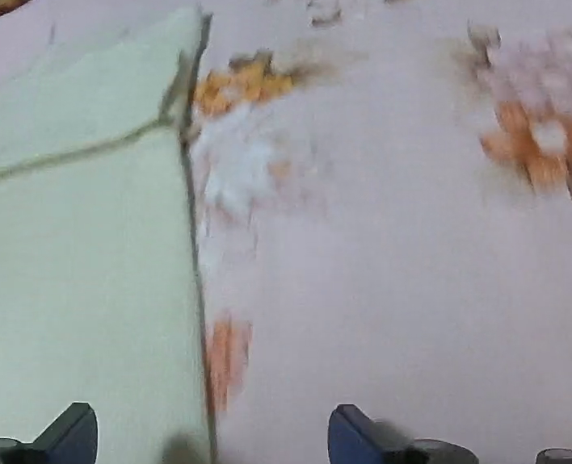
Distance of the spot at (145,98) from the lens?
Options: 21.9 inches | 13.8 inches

13.8 inches

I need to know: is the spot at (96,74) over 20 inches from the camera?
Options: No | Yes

No

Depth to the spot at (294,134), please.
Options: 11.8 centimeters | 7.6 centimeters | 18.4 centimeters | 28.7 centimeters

28.7 centimeters

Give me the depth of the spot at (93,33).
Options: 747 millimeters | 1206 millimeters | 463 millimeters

463 millimeters

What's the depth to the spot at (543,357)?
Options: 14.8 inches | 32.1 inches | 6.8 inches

6.8 inches

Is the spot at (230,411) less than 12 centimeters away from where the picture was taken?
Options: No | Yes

No

